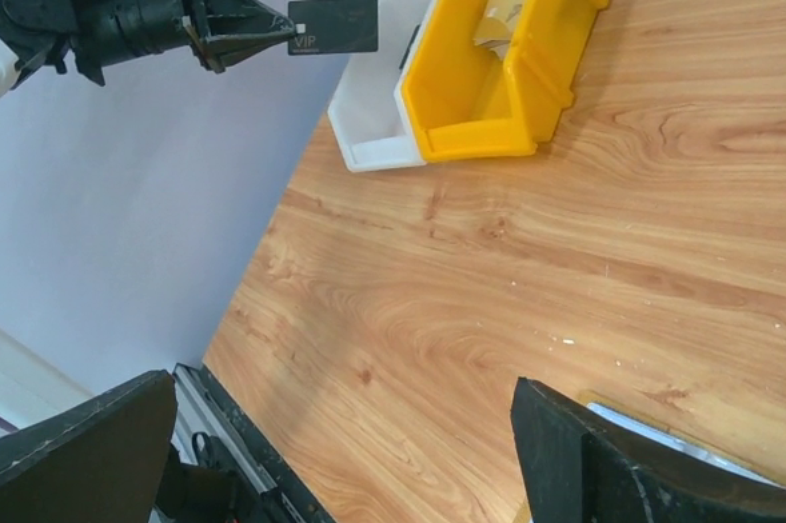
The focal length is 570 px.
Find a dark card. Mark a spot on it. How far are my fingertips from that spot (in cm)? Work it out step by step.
Where the fingertips would meet: pixel (340, 386), depth: about 14.9 cm
Dark card: pixel (339, 26), depth: about 52.9 cm
Ahead = object depth - fingertip depth = 52.9 - 14.9 = 38.0 cm
Right of the fingertips: about -1.6 cm
Down from the fingertips: about -28.8 cm
Distance = sqrt(ahead^2 + right^2 + down^2) = sqrt(38.0^2 + (-1.6)^2 + (-28.8)^2) = 47.7 cm
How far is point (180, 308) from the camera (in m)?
0.828
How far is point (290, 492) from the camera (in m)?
0.543
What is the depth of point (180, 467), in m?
0.543
